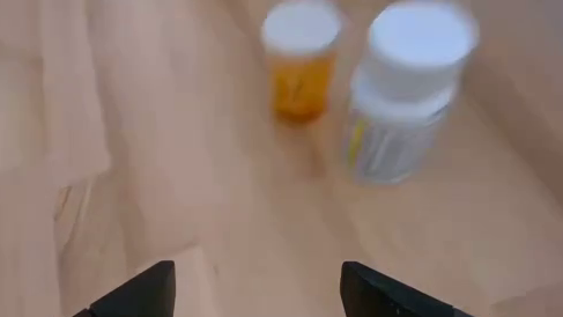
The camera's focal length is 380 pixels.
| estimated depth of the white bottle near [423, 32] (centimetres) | 16.1 |
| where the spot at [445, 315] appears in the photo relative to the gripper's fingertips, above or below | below |
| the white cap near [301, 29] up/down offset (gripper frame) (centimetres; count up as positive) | 7.8 |
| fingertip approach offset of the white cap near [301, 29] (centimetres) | 14.0 |
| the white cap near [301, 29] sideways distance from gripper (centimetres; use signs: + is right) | 3.1 |
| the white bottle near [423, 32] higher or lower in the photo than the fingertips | higher |
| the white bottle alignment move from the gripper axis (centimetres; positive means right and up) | (7.4, 7.1) |
